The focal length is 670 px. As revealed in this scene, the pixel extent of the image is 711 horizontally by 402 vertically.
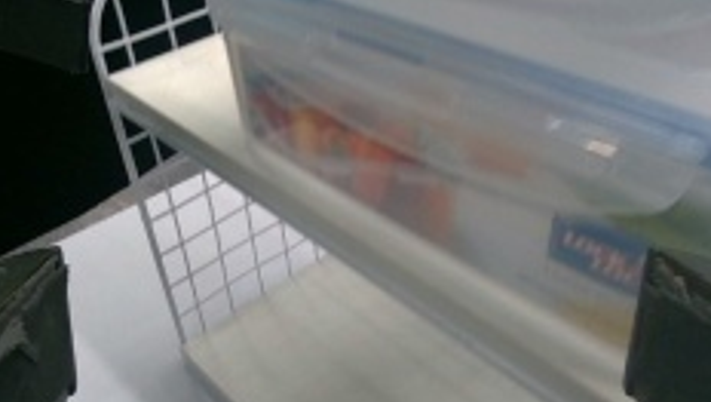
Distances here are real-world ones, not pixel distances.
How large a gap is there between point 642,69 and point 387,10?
0.208 feet

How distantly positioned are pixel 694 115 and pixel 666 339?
5.3 centimetres

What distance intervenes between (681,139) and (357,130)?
92 millimetres

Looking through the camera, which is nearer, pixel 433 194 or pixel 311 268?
pixel 433 194

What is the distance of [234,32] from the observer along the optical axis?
8.32 inches

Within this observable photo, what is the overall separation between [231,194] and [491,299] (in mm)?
429

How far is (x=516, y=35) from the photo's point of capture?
5.99 inches

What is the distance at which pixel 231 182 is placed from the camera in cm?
25.8

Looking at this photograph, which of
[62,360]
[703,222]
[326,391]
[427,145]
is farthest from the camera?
[326,391]

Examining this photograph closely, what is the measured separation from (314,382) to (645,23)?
0.301 meters

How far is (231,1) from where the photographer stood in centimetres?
20.5

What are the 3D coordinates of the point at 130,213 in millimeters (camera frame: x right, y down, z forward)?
(-199, 11, 572)

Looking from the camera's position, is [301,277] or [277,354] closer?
[277,354]

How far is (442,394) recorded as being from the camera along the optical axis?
0.384 m

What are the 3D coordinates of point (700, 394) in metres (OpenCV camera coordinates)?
(0.041, 0.023, 0.082)

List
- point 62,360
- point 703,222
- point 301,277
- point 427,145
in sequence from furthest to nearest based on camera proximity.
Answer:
point 301,277
point 427,145
point 703,222
point 62,360

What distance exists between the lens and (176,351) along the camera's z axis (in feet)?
1.444

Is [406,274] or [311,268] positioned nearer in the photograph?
[406,274]

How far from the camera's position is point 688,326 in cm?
8.3

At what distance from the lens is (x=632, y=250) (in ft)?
0.466

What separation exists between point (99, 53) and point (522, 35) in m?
0.234

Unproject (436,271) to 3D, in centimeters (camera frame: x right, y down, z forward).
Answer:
(2.3, 2.0, 19.2)

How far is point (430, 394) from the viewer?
385 millimetres
